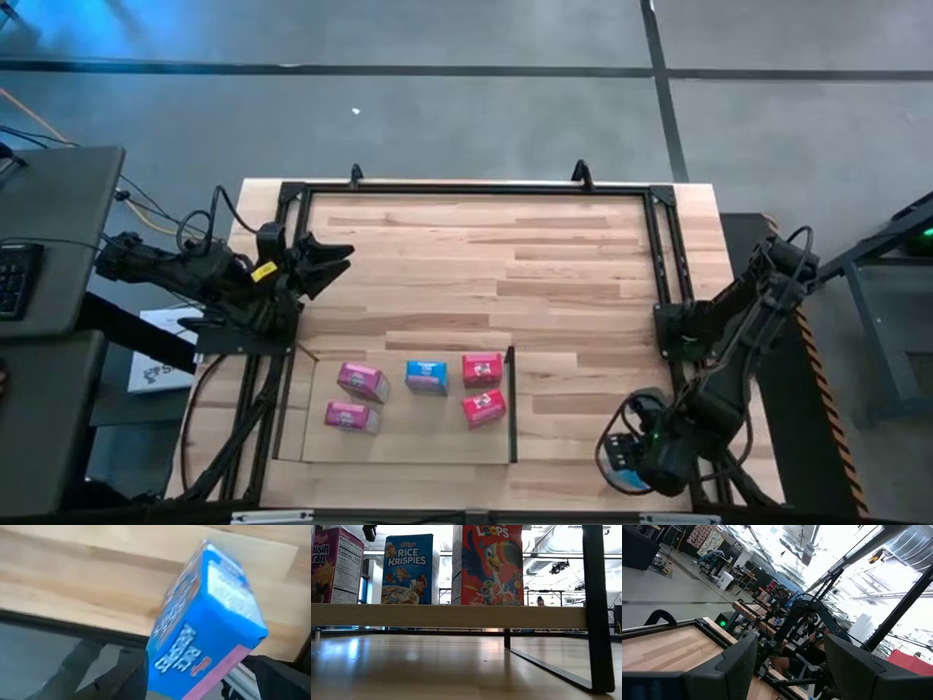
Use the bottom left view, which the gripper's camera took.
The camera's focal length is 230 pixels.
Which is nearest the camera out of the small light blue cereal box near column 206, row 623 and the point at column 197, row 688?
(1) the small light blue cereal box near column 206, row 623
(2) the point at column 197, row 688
1
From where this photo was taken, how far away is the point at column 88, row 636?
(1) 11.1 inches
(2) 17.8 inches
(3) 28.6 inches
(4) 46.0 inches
1
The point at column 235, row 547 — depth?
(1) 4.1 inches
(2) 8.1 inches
2
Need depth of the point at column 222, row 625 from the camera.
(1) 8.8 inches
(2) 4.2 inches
2
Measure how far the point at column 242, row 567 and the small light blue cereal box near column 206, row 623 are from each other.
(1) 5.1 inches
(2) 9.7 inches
1
